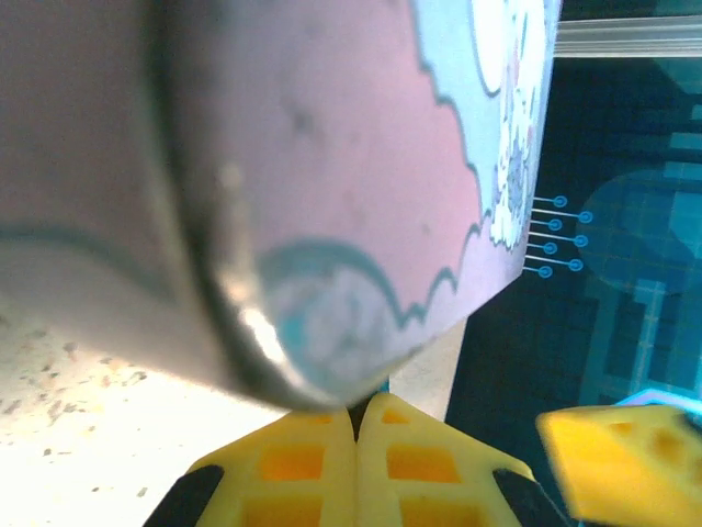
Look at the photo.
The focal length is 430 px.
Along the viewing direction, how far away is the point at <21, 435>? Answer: 8.9 cm
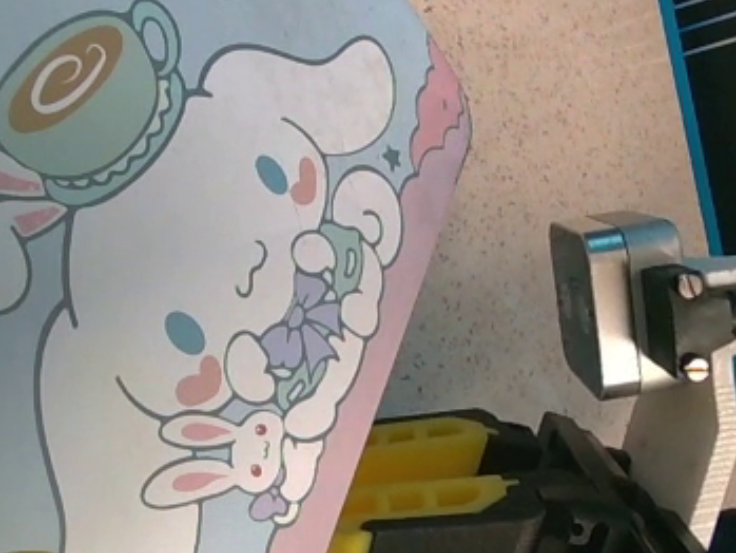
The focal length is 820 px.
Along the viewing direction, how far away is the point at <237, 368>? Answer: 13.6 cm
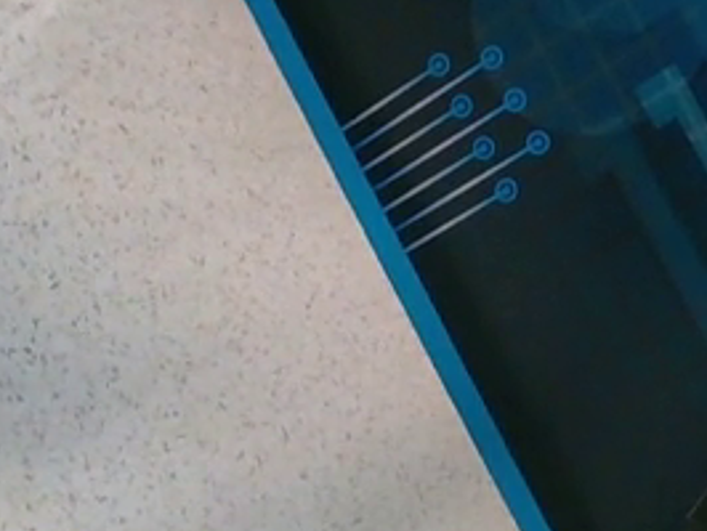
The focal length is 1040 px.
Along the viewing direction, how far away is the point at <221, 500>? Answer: 50.3 cm
